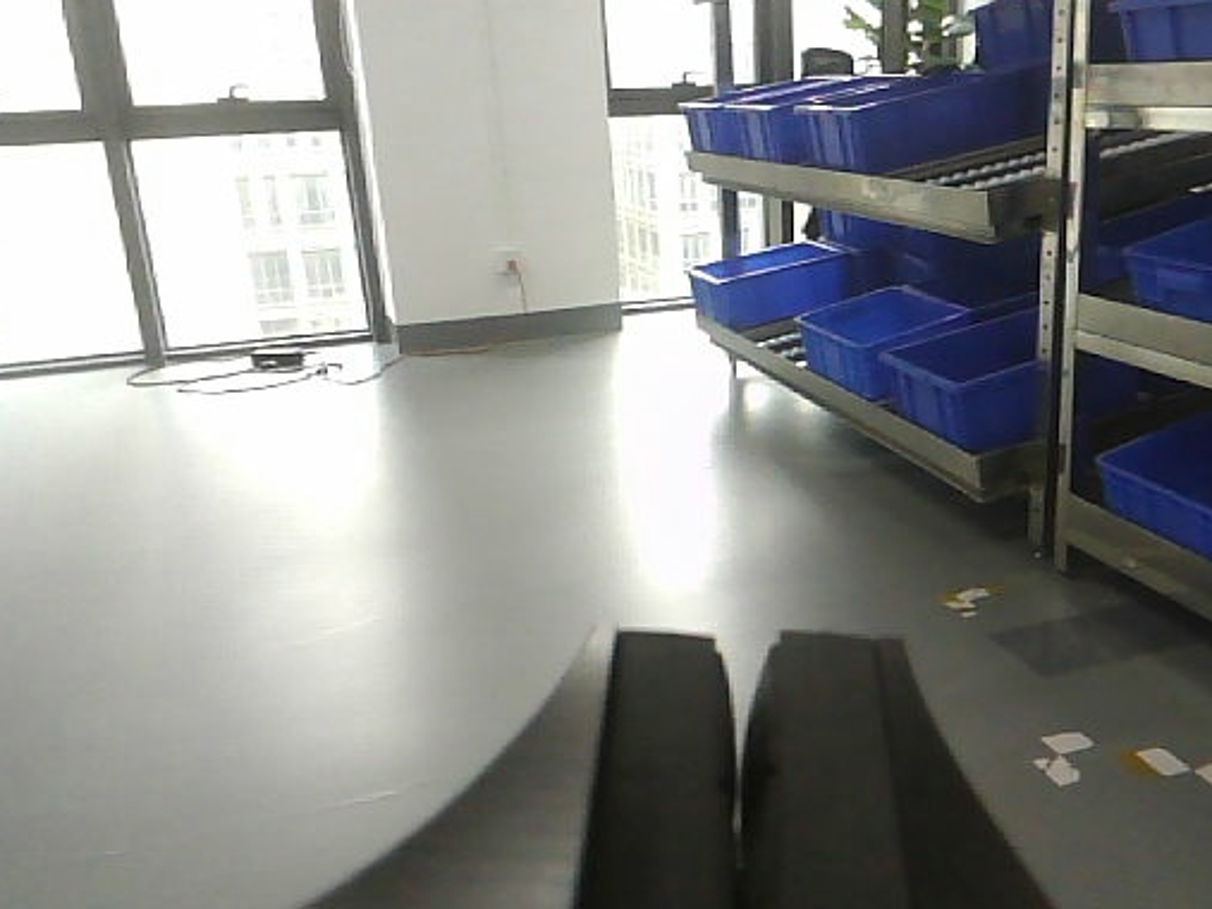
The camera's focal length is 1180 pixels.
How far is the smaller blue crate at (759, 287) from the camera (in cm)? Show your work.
Actual size ≈ 50.7 cm
Edges: (697, 303), (857, 263)
Size in the image = √((857 − 697)² + (303 − 263)²) = 165 px
Depth = focal length × actual size ÷ size in the image = 1180 × 50.7 ÷ 165 = 362.6 cm
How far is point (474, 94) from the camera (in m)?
4.184
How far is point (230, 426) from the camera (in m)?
3.484
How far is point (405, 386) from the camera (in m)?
3.861
